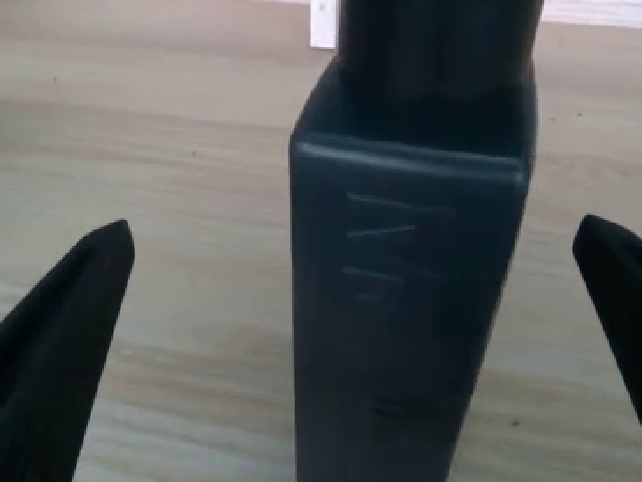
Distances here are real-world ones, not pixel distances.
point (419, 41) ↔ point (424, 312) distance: 1.6 inches
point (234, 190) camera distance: 10.1 inches
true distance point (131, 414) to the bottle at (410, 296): 4.3 inches
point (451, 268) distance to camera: 3.4 inches
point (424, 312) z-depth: 3.6 inches
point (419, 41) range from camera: 3.2 inches
